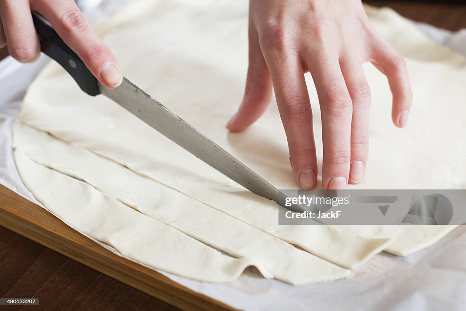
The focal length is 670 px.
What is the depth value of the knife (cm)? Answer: 37.5 cm
